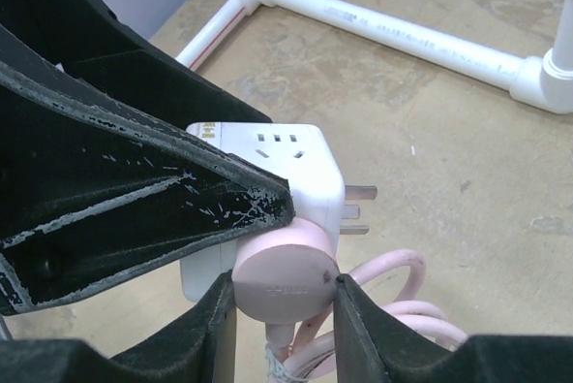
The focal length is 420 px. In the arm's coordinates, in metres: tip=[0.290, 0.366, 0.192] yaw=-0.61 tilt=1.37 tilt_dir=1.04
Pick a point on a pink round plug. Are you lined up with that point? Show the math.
Pink round plug: at (286, 271)
Spot straight below the gripper: (288, 277)
Error right in the image ≈ 0.006 m
Error up in the image ≈ -0.005 m
Image right, in the arm's axes = (cos(yaw), sin(yaw)) = (cos(-0.61), sin(-0.61)) = (0.820, -0.573)
Image up, in the arm's axes = (-sin(yaw), cos(yaw)) = (0.573, 0.820)
Move = error right × image right + error up × image up = 0.006 × (0.820, -0.573) + (-0.005) × (0.573, 0.820) = (0.002, -0.008) m
Target = tip + move = (0.290, 0.366) + (0.002, -0.008) = (0.292, 0.358) m
Distance to move = √(0.002² + (-0.008)²) = 0.008 m
Lined up (within 0.02 m)? 0.008 < 0.02, so yes
